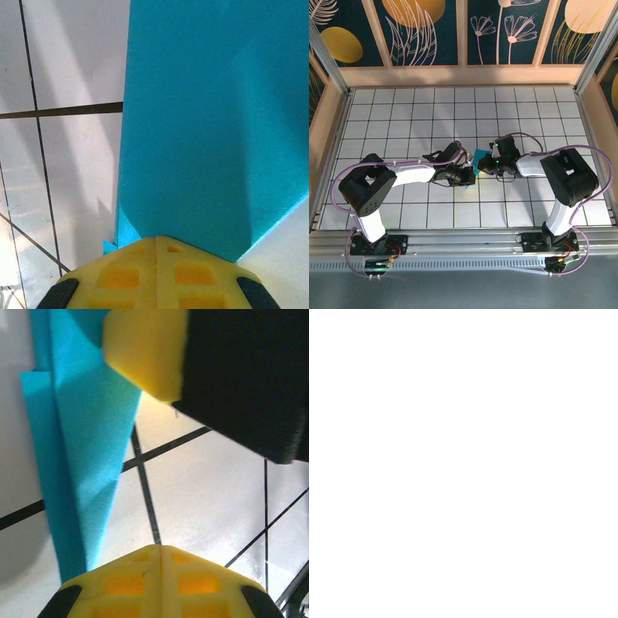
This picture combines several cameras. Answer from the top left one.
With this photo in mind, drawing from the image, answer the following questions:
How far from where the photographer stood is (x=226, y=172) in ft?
0.22

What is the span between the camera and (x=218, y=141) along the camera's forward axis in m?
0.07

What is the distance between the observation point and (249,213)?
0.07m

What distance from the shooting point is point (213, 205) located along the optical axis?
0.235ft

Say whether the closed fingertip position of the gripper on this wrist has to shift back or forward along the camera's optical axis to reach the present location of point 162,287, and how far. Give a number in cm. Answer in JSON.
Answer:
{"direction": "back", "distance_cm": 3.4}

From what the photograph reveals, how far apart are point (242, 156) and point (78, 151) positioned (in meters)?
0.09

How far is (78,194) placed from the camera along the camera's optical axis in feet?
0.43

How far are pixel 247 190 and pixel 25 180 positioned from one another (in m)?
0.17

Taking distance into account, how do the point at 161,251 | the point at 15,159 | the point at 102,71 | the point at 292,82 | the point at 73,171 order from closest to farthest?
1. the point at 292,82
2. the point at 161,251
3. the point at 102,71
4. the point at 73,171
5. the point at 15,159

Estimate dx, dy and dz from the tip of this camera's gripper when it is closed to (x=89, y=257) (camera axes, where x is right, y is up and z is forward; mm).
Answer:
(-36, -21, 44)

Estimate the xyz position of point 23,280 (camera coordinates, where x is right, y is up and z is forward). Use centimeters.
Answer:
(-13.0, -12.5, 24.5)

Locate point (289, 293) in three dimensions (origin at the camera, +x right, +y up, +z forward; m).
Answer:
(0.034, -0.035, 0.064)

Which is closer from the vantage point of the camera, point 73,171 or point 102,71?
point 102,71

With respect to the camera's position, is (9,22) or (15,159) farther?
(15,159)

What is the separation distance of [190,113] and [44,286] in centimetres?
20.1

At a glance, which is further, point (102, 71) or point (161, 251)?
point (102, 71)

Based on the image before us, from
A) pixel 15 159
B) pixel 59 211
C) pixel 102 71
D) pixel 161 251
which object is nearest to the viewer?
pixel 161 251

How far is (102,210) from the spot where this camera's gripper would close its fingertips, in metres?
0.04

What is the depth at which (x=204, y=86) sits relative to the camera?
65 millimetres

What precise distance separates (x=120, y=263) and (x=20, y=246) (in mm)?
201

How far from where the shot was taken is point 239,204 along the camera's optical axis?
0.07m

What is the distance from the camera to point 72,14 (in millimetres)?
107

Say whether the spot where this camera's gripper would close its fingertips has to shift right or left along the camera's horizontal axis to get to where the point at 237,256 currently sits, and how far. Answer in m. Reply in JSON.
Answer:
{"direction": "right", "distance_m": 0.023}

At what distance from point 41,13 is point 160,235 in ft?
0.40

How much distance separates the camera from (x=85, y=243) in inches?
5.40

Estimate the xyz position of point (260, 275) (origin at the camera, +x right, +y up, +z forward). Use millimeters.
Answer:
(29, -33, 68)

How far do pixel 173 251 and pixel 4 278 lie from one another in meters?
0.32
